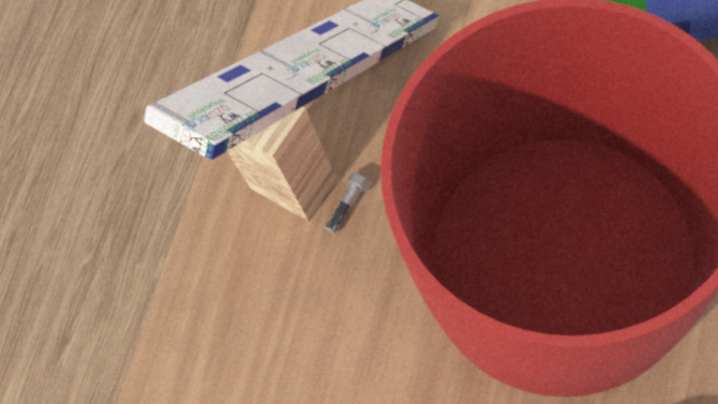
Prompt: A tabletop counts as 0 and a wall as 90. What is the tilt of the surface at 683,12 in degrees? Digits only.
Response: 54

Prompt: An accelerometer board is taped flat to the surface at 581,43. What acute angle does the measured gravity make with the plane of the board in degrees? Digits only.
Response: 1

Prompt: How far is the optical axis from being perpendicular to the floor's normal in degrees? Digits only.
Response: 68

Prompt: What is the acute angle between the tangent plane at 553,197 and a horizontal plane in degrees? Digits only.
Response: 0

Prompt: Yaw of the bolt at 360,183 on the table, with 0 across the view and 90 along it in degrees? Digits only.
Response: 59

